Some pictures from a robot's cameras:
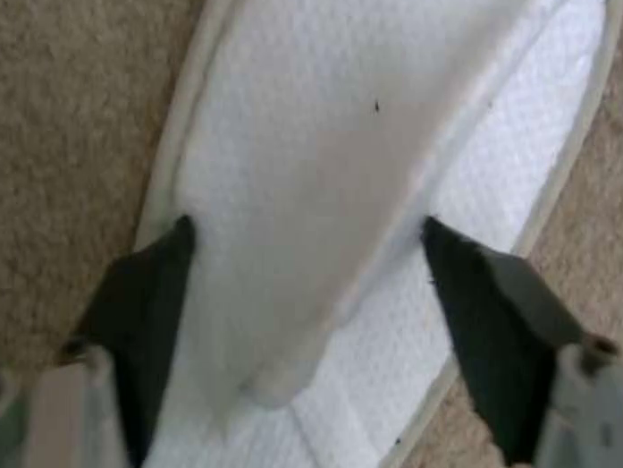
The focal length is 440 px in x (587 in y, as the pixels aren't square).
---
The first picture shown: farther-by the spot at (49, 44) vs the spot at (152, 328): 31 mm
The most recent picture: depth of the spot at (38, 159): 123 mm
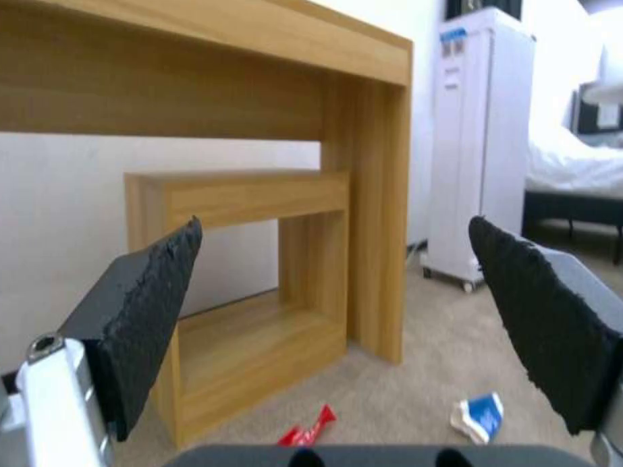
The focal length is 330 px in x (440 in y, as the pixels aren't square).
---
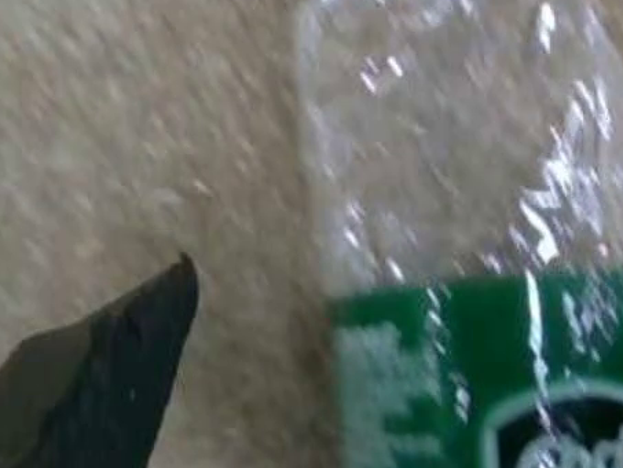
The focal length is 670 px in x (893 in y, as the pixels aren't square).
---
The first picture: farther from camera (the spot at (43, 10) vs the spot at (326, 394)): the spot at (326, 394)
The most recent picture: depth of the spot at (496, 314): 99 mm
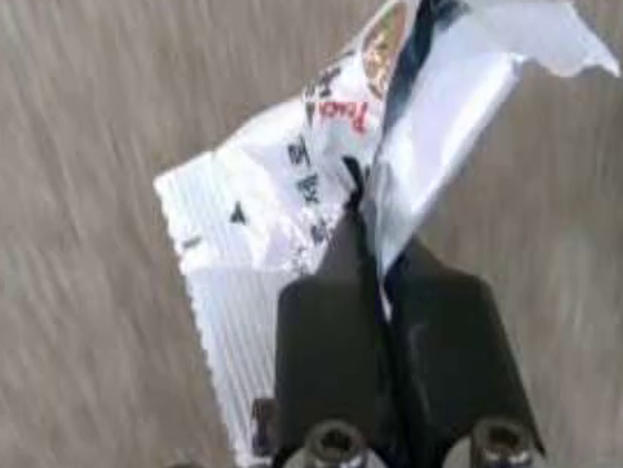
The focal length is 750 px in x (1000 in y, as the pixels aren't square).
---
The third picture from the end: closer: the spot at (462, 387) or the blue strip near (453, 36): the spot at (462, 387)
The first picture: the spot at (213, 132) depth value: 126 mm
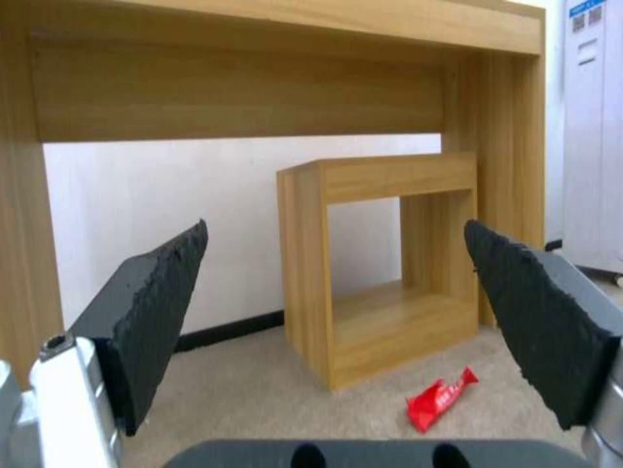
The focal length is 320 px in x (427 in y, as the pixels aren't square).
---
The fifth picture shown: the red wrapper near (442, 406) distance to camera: 729 mm
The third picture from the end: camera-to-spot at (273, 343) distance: 156 mm
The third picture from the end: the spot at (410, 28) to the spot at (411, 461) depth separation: 40 mm
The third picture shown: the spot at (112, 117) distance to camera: 161 mm
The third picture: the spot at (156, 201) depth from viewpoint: 159 mm
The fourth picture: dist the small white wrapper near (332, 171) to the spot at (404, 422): 47 mm
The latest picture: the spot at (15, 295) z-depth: 558 mm
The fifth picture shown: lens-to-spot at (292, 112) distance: 996 mm
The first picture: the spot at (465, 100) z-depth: 129 mm
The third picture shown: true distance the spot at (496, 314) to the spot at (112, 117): 99 mm
